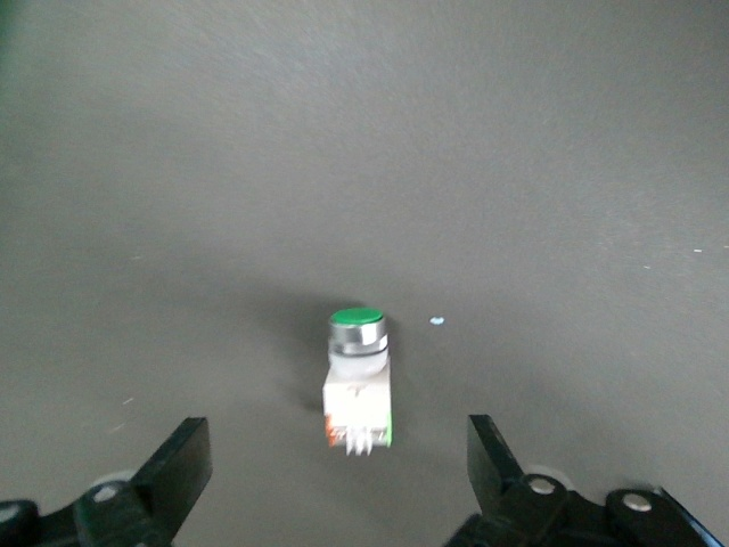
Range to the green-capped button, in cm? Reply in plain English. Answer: From the lens, the green-capped button is about 20.6 cm away.
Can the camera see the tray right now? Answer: no
